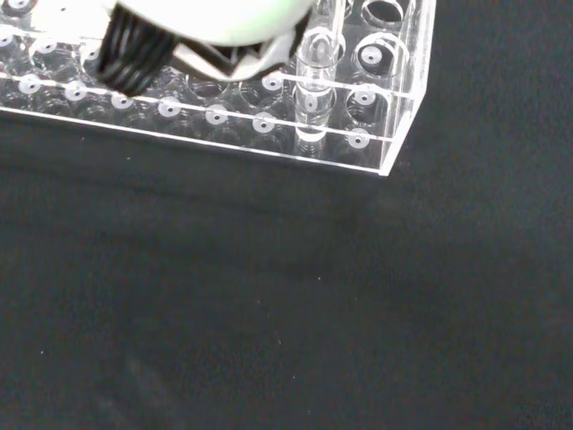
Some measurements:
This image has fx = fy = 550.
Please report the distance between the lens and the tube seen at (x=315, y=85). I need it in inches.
9
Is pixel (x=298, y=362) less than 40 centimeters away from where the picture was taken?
yes
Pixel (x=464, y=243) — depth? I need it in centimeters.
26
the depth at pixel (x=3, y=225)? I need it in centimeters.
26
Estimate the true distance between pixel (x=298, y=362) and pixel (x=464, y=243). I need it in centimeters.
10
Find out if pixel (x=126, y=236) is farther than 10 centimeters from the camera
yes
